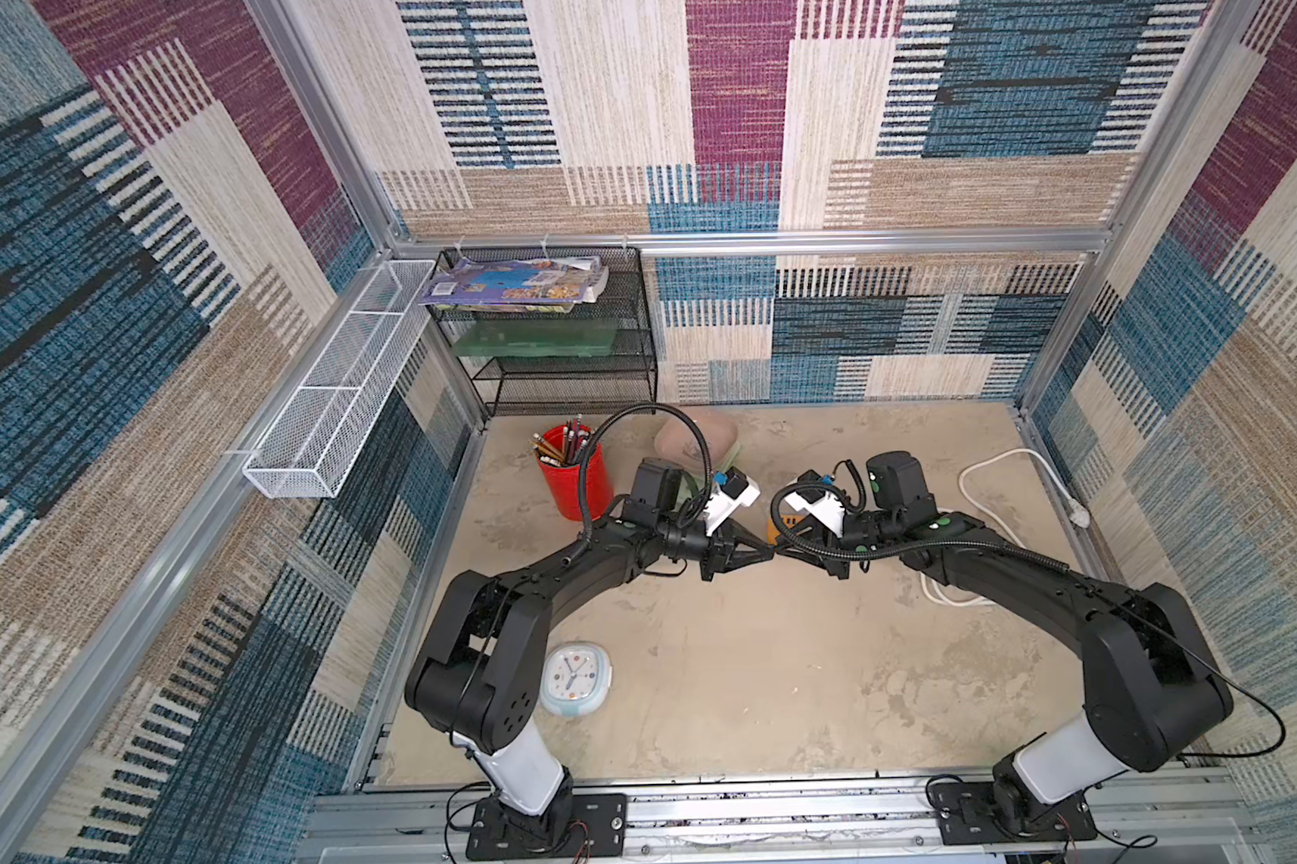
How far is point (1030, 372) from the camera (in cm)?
121.1
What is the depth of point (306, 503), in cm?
76.9
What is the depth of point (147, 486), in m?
0.56
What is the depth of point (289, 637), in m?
0.74
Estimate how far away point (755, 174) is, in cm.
88.5
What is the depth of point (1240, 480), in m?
0.75
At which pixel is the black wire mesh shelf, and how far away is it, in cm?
(598, 354), 95.1 cm
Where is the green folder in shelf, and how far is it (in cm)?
(486, 337), 100.8 cm
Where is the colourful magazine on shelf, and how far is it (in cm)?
(555, 284), 83.0 cm
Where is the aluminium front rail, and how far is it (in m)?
(357, 844), 0.740 m
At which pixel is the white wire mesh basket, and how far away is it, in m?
(300, 455), 0.706 m
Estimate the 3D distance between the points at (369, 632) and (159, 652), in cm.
33.1
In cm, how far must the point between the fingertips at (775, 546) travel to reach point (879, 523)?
15.4
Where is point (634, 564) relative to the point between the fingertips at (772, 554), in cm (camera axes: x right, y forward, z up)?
-17.4, -14.1, 1.0
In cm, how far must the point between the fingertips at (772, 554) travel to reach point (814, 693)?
23.0
